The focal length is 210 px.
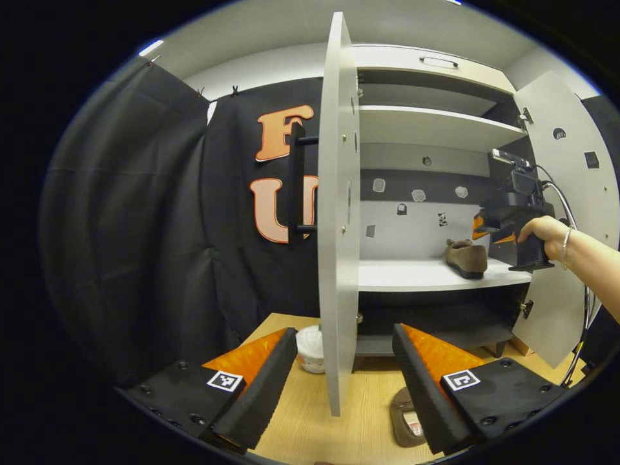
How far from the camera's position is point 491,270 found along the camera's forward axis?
0.359 m

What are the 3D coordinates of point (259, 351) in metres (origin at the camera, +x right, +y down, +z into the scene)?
(-0.035, 0.084, 0.108)

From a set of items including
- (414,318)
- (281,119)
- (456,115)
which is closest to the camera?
(456,115)

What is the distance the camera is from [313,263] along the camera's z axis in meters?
0.940

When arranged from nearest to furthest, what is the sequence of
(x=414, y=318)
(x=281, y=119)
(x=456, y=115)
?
(x=456, y=115) → (x=414, y=318) → (x=281, y=119)

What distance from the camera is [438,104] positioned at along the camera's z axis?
54.1 cm

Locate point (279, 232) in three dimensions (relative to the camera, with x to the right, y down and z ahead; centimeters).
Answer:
(-14.5, -0.2, 96.2)

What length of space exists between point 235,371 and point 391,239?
730mm

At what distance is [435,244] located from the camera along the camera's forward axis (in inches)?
26.36

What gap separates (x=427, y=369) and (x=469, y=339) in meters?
0.470

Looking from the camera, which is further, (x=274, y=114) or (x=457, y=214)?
(x=274, y=114)

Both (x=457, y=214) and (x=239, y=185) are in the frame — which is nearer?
(x=457, y=214)

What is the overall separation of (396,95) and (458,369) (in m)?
0.861

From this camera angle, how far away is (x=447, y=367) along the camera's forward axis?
0.214ft

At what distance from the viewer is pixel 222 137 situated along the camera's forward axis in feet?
3.320

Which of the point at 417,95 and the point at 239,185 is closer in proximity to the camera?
the point at 417,95

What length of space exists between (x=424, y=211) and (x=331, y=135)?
0.670 metres

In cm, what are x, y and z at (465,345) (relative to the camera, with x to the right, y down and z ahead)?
(35.2, 30.8, 31.1)

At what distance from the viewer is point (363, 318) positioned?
1.758 feet

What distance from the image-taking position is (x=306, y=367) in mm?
443

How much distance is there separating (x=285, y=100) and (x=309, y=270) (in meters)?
1.036

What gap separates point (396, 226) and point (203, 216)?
939mm

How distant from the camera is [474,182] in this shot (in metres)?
0.579
